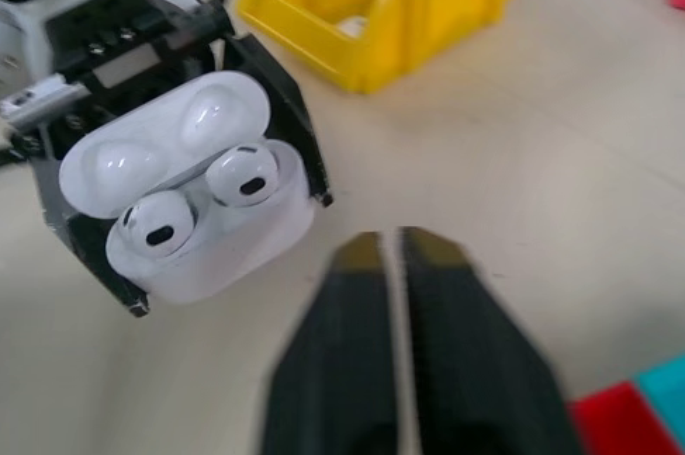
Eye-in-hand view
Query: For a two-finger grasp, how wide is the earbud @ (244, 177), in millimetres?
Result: ~18 mm
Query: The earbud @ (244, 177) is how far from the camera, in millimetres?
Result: ~145 mm
